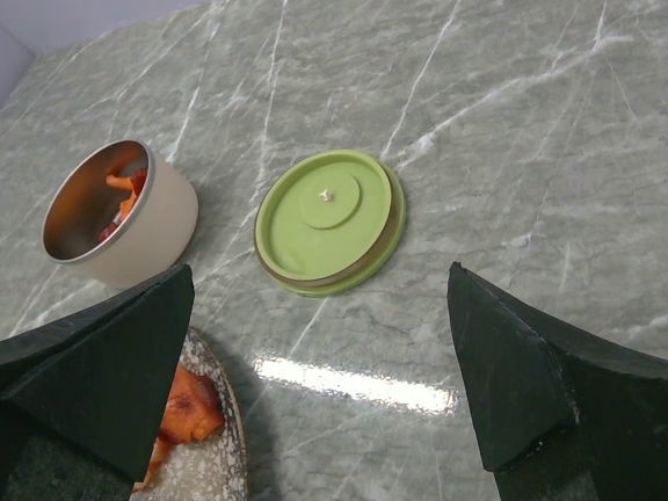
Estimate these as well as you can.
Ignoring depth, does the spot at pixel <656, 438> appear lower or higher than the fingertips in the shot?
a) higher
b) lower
b
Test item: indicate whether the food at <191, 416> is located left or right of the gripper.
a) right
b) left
b
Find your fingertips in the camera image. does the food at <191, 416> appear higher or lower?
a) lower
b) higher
a
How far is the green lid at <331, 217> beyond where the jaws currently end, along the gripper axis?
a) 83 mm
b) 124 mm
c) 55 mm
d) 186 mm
b
